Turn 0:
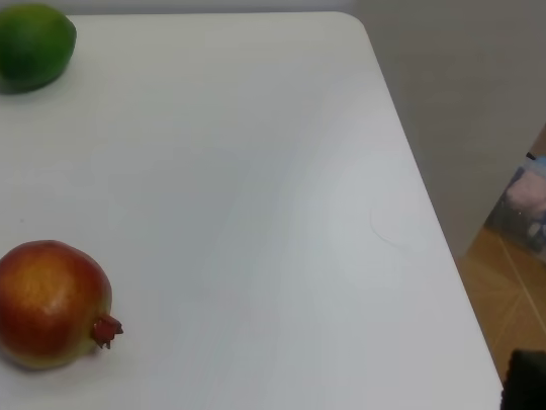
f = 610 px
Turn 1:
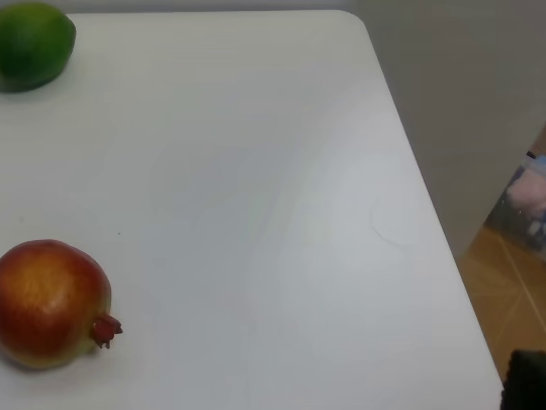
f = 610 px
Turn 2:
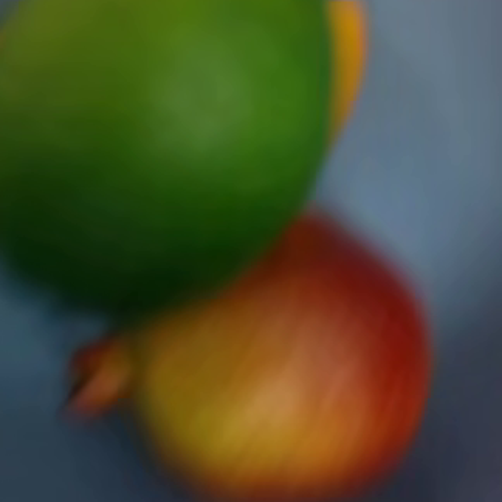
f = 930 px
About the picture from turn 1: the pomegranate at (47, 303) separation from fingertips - 0.243 meters
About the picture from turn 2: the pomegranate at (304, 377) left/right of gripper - Right
